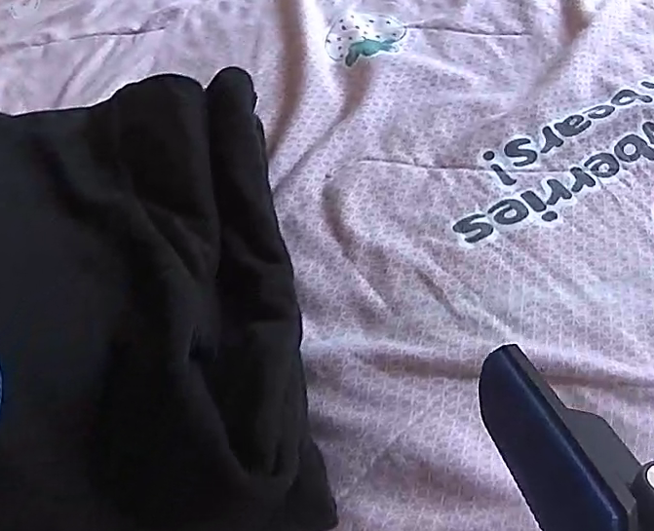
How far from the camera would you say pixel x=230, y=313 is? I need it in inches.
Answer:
8.2
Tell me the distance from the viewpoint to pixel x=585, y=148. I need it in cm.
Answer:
27.4
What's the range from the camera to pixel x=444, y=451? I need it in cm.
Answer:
19.2
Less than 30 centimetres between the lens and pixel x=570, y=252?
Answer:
Yes.
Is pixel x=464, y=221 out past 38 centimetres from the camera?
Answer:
No.
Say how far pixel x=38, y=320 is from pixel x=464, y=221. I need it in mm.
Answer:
181
